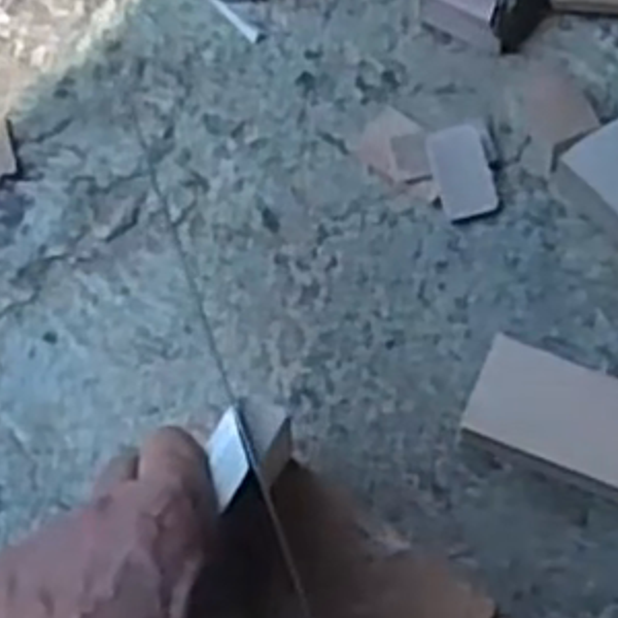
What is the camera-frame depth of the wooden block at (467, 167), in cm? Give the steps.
Edges: (451, 126), (473, 220)
Actual size across the line of sight ~ 5.0 cm
Size in the image = sqrt((473 - 451)**2 + (220 - 126)**2) = 97 px
Focal length ~ 1350 px
Depth = focal length * actual size / size in the image = 1350 * 5.0 / 97 = 69.6 cm
